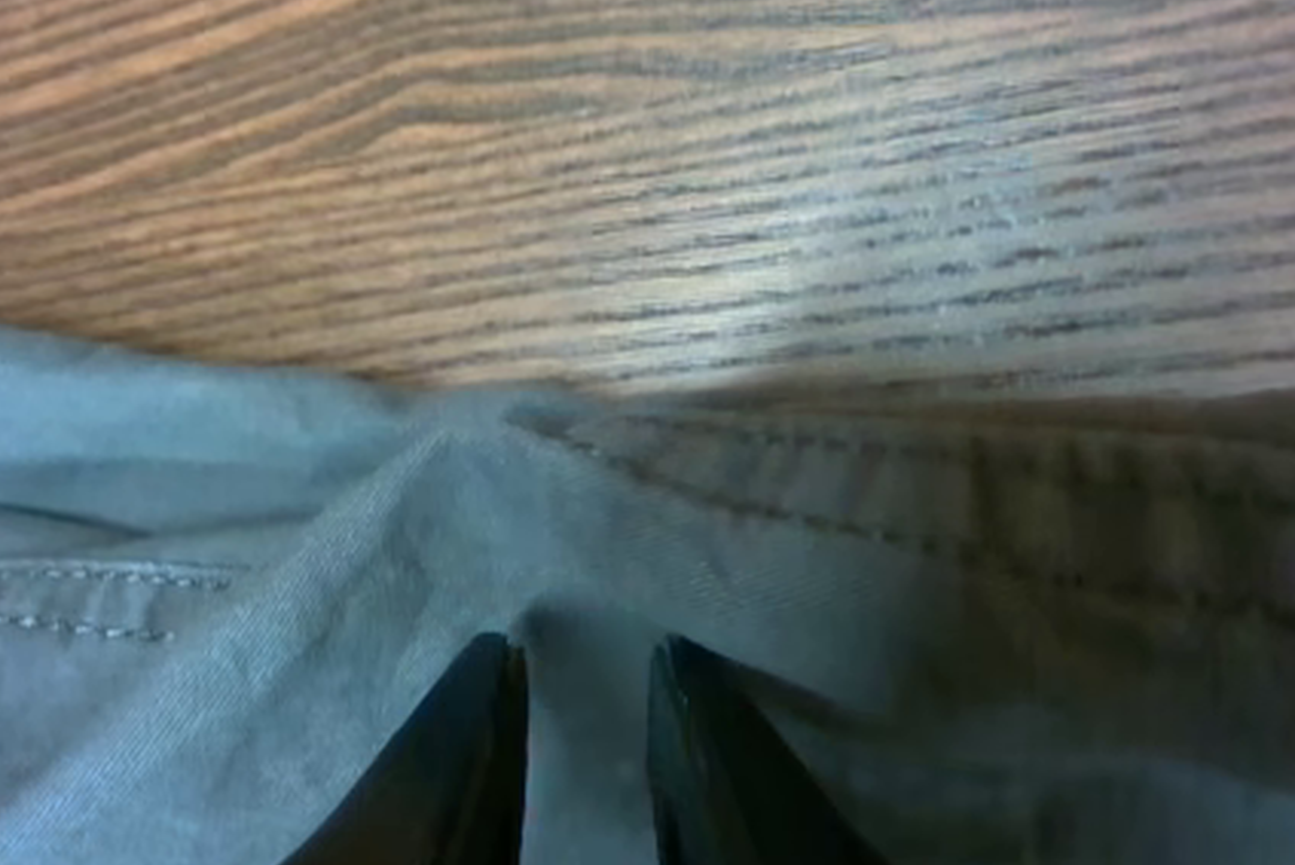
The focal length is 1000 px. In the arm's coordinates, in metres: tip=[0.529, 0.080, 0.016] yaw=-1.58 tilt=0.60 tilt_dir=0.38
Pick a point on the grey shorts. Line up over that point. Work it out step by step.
Grey shorts: pixel (899, 542)
Where the gripper would land: (629, 648)
Error right in the image ~ 0.031 m
Error up in the image ~ 0.012 m
Image right, in the arm's axes = (cos(yaw), sin(yaw)) = (cos(-1.58), sin(-1.58)) = (-0.009, -1.000)
Image up, in the arm's axes = (-sin(yaw), cos(yaw)) = (1.000, -0.009)
Move = error right * image right + error up * image up = 0.031 * (-0.009, -1.000) + 0.012 * (1.000, -0.009) = (0.012, -0.031) m
New position = tip + move = (0.529, 0.080) + (0.012, -0.031) = (0.541, 0.049) m
Distance to move = sqrt(0.012**2 + (-0.031)**2) = 0.033 m
Already lined up (within 0.02 m)? 0.033 >= 0.02, so no
